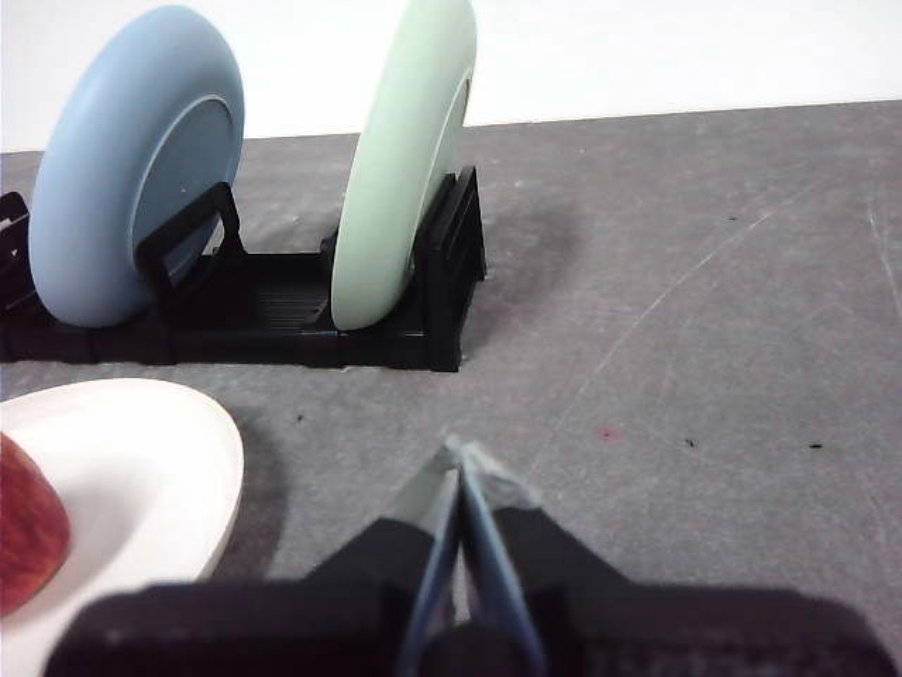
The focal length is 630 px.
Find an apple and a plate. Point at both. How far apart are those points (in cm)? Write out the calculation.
Apple: pixel (33, 514), depth ≈ 24.2 cm
Plate: pixel (148, 133), depth ≈ 31.9 cm
Gap across the image ≈ 16.9 cm
Depth gap = 31.9 − 24.2 = 7.7 cm
Total distance = √(gap across the image² + depth gap²) = √(16.9² + 7.7²) = 18.6 cm
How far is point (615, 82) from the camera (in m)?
0.698
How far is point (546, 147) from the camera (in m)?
0.652
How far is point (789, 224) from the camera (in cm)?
45.3
